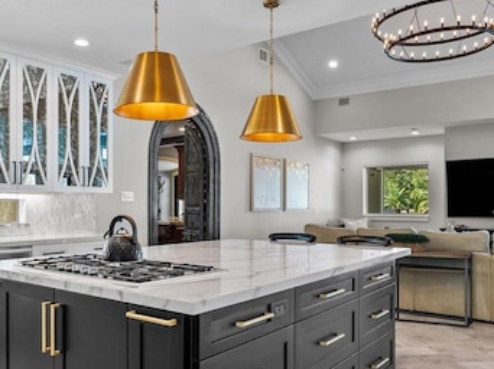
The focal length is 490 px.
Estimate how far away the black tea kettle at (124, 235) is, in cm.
245.5
